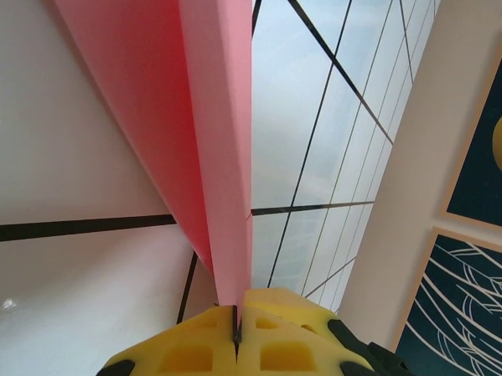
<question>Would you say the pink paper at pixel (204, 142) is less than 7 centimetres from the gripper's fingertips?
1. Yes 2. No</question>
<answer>1</answer>
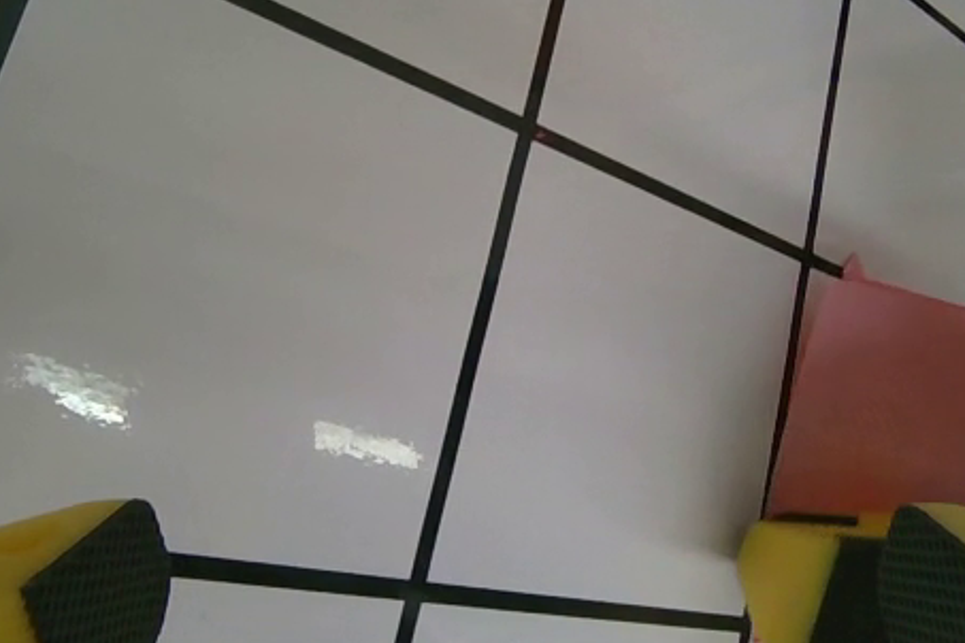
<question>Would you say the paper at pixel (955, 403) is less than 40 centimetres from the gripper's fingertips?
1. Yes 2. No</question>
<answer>1</answer>
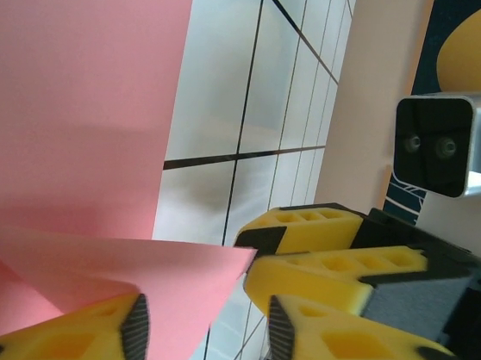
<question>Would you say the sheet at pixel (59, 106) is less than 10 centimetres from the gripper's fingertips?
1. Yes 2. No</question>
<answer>1</answer>
